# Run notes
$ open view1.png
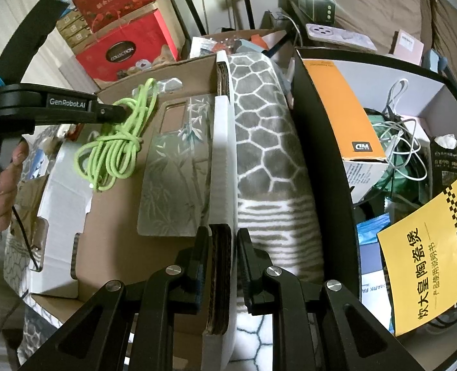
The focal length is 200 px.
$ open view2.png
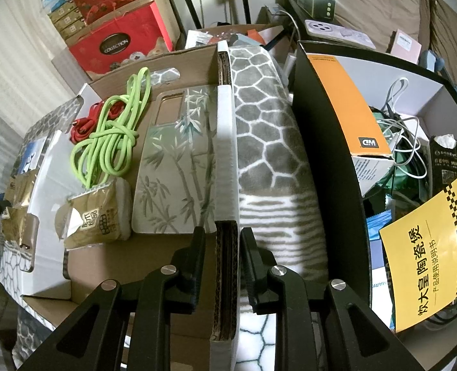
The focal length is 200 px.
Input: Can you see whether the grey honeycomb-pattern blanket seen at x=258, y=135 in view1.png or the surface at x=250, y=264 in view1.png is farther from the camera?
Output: grey honeycomb-pattern blanket seen at x=258, y=135 in view1.png
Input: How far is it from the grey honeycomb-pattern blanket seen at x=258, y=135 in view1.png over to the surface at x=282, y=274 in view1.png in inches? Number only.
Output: 5.6
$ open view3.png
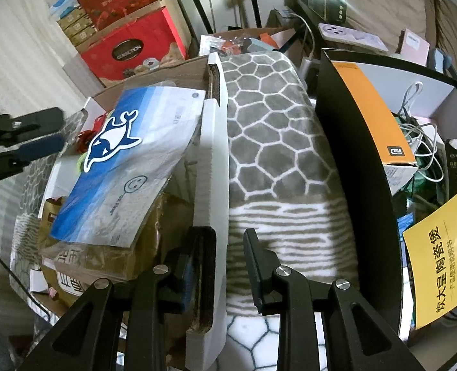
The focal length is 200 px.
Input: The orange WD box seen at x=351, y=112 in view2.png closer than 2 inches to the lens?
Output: No
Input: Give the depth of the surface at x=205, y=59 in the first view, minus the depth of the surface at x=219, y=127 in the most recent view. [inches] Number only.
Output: 1.4
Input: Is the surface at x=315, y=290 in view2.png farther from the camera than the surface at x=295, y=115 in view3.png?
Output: No
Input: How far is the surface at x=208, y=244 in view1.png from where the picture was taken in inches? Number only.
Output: 3.7
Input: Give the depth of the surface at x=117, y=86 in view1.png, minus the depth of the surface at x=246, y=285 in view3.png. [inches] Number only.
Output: 2.3
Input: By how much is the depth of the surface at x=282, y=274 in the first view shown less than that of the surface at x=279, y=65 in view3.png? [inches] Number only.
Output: 6.2
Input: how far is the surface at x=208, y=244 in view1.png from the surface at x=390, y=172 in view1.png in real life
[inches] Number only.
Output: 7.4
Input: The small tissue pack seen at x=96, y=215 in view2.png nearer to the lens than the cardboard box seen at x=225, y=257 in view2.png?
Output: No
